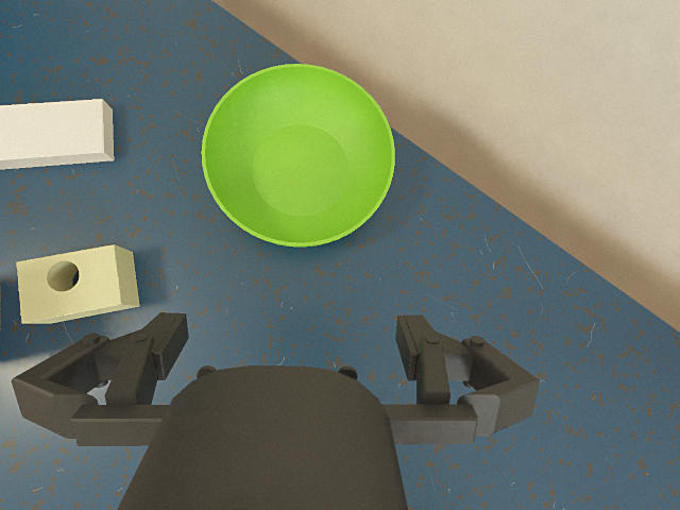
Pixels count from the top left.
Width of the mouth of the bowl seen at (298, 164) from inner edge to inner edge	147mm
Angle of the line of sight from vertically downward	10 deg
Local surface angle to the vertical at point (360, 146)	53 deg
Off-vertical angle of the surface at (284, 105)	52 deg
